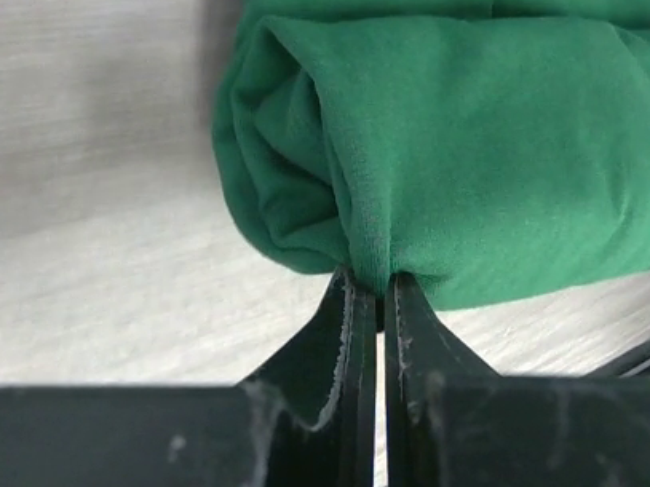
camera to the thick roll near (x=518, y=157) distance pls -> 0.156 m
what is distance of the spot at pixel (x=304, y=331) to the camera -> 0.104 m
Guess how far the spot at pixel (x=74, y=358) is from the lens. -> 0.190 m
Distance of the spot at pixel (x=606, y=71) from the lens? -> 0.183 m
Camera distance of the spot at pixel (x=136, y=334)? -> 0.197 m
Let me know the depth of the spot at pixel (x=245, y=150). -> 0.170 m
